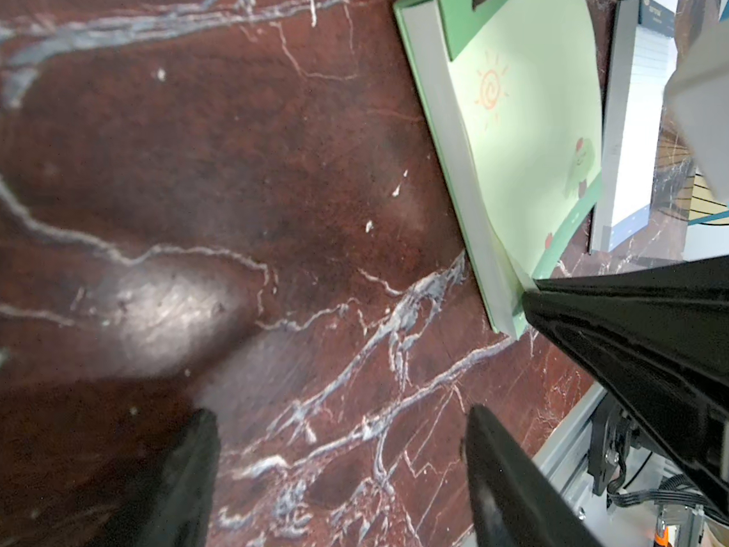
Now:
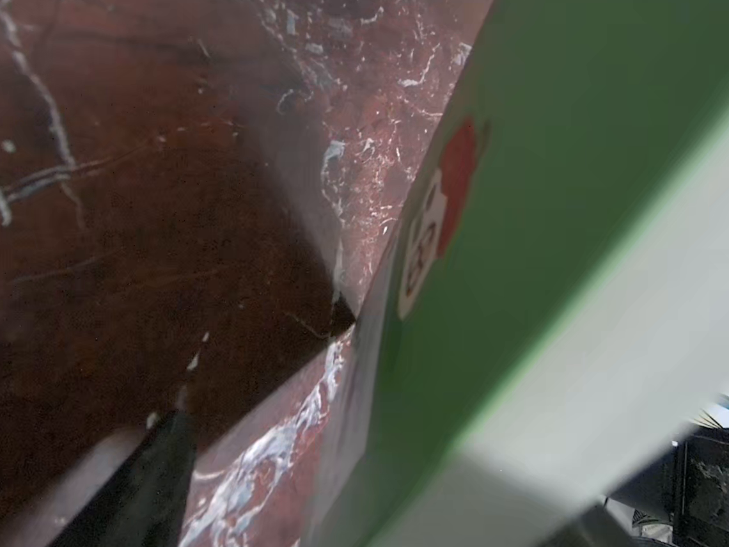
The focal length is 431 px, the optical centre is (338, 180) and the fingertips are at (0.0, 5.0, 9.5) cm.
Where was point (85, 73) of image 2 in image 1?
out of view
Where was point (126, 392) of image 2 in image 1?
[358, 196]
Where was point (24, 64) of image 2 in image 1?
out of view
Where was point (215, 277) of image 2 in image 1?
[416, 124]
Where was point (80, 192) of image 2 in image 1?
[353, 17]
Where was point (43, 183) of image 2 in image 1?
[335, 0]
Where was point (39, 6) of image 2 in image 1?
out of view
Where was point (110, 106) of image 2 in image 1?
out of view
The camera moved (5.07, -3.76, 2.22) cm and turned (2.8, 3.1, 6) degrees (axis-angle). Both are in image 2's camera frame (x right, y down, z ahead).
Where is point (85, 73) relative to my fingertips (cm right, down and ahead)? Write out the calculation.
Match in image 1: out of view, so can't triangulate
Depth ≈ 9.5 cm
Right of the camera ≈ -5.6 cm
Down from the camera ≈ -2.2 cm
From the fingertips = (right, down, depth) − fingertips = (-5.6, -2.2, 9.5) − (0.0, 5.0, 9.5) = (-5.6, -7.2, 0.0) cm
Would the fingertips close on that exact spot? no
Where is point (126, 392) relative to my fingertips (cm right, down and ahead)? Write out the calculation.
Match in image 1: (358, 196)
Lens distortion: small
Corrected for the turn = (358, 196) rotated by (-2.8, -3.1, -6) degrees = (337, 216)
Parallax in x = 337 − 126 = 211 px
Pixels from centre = 337 − 338 = -1 px
Depth = (focal length × move right − pixels from centre × move ahead) / parallax = (431 × 5.07 − (-1) × 2.22) / 211 = (2185.17 − (-2.22)) / 211 = 2187.39 / 211 = 10.4 cm
Right of the camera ≈ -5.1 cm
Down from the camera ≈ 4.8 cm
From the fingertips = (right, down, depth) − fingertips = (-5.1, 4.8, 10.4) − (0.0, 5.0, 9.5) = (-5.1, -0.2, 0.9) cm
Would the fingertips close on that exact spot? no
